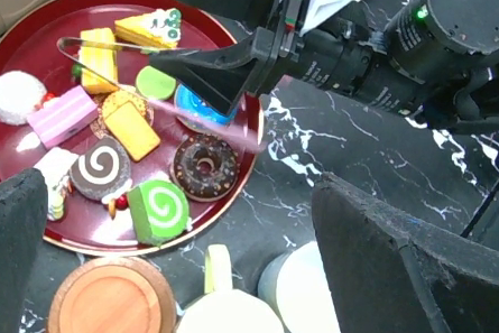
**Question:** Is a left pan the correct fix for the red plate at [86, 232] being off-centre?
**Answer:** yes

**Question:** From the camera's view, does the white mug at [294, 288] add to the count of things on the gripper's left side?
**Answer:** no

